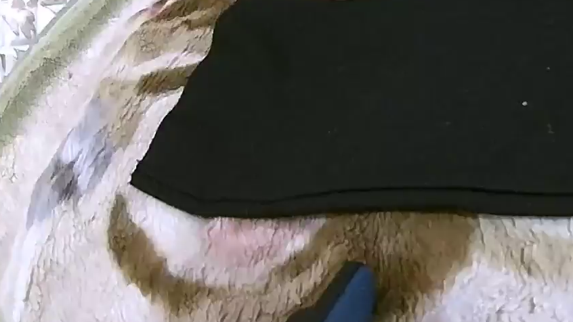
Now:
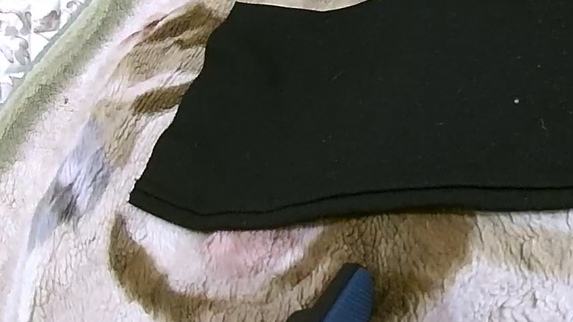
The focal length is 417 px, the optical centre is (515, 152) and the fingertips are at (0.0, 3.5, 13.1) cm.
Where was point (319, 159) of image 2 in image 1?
[330, 150]
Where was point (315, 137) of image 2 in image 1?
[326, 127]
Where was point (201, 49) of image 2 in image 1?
[209, 31]
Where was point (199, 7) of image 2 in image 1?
out of view
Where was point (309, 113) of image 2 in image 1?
[321, 102]
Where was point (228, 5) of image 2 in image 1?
out of view
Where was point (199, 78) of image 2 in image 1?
[205, 60]
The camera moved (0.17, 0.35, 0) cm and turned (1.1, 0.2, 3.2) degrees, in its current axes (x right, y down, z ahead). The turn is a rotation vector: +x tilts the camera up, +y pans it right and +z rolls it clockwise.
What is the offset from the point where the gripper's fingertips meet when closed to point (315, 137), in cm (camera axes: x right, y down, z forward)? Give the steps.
Match in image 1: (326, 127)
Lens distortion: too large to triangulate
Depth ≈ 15.2 cm
Right of the camera ≈ -8.0 cm
Down from the camera ≈ -0.6 cm
Offset = (right, down, depth) - fingertips = (-8.0, -0.6, 15.2) - (0.0, 3.5, 13.1) = (-8.0, -4.1, 2.1) cm
Between the fingers? no
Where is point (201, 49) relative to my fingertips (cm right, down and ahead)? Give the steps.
Match in image 1: (209, 31)
Lens distortion: too large to triangulate
Depth ≈ 19.3 cm
Right of the camera ≈ -18.9 cm
Down from the camera ≈ -6.2 cm
Offset = (right, down, depth) - fingertips = (-18.9, -6.2, 19.3) - (0.0, 3.5, 13.1) = (-18.9, -9.7, 6.2) cm
Between the fingers? no
